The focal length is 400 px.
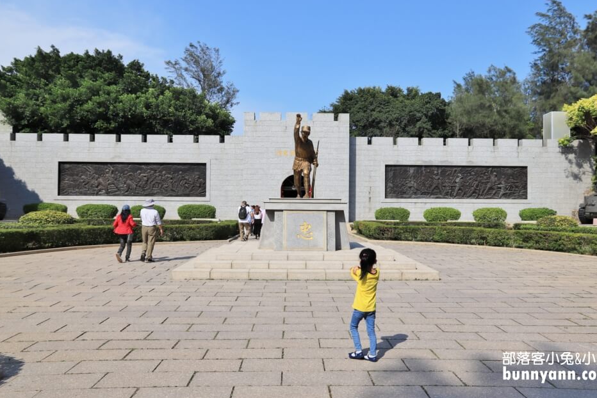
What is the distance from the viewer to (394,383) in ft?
10.5

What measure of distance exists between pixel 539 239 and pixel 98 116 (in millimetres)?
26737

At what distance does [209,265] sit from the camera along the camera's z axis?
8.16m

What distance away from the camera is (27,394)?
3.00 meters

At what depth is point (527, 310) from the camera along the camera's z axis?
214 inches

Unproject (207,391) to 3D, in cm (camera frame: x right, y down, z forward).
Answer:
(-68, 143, 303)

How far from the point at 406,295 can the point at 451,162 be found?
19041 millimetres

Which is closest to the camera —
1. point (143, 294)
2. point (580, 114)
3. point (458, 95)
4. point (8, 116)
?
point (143, 294)

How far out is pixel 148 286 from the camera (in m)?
7.04

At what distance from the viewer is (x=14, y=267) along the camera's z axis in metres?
9.05

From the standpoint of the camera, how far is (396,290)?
690cm

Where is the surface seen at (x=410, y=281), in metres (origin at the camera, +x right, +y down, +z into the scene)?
(2.17, 1.58, 7.75)

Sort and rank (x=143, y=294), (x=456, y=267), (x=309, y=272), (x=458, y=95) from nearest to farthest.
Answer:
(x=143, y=294) < (x=309, y=272) < (x=456, y=267) < (x=458, y=95)

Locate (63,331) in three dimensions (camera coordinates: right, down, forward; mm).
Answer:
(-2582, 1459, 4486)

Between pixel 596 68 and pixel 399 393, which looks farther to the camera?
pixel 596 68

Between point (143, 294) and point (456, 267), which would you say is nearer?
point (143, 294)

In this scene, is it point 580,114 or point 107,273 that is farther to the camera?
point 580,114

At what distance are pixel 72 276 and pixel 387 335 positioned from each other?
21.0 feet

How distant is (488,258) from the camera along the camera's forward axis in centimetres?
1097

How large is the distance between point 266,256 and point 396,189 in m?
16.5

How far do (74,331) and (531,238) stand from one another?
1308 cm

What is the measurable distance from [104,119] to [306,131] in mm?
23062

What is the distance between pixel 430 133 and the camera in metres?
37.3
